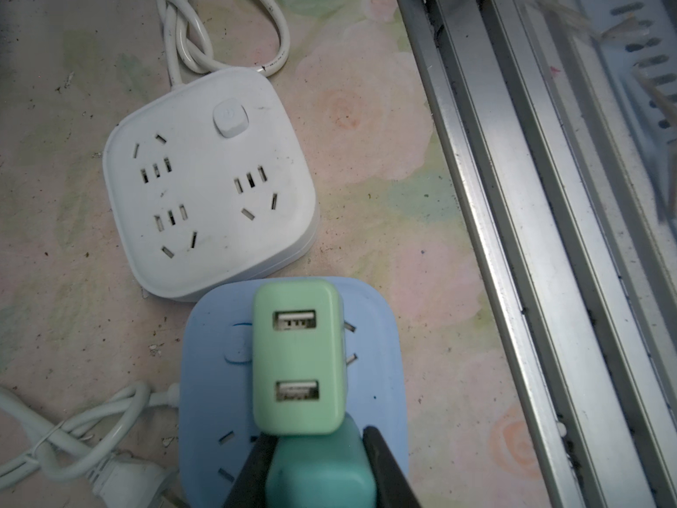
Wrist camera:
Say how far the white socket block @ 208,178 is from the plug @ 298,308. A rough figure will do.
4 in

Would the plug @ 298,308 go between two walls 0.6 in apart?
Nope

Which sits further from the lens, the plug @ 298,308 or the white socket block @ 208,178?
The white socket block

